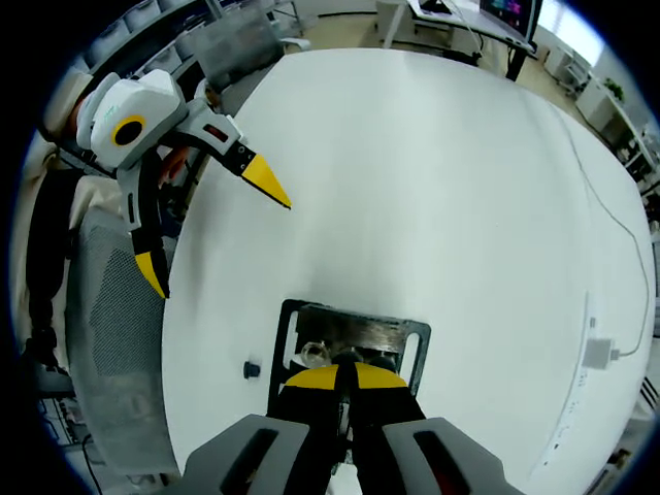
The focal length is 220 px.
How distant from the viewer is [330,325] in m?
0.15

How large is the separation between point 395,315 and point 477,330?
0.09 metres

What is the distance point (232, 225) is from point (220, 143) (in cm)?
11.3

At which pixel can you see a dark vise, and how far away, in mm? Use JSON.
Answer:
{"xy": [289, 345], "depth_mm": 188}

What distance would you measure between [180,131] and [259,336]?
19.9 cm

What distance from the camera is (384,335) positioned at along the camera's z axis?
5.65 inches

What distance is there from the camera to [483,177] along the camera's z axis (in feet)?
0.66

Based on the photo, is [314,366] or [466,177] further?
[466,177]

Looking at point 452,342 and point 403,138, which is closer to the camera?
point 452,342

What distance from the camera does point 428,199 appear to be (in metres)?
0.20

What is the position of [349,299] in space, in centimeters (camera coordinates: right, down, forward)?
(0.7, 3.4, 19.3)

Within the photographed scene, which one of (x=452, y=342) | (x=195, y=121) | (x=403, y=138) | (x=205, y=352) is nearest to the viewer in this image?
(x=195, y=121)

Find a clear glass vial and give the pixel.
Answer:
(310, 355)

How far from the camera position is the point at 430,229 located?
0.20 m

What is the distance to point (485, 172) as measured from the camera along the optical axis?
203mm

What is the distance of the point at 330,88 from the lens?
26.3 centimetres

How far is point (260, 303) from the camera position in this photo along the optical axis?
202 mm

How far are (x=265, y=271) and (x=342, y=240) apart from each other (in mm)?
82

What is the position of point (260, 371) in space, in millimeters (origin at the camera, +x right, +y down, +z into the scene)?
(-81, 110, 187)
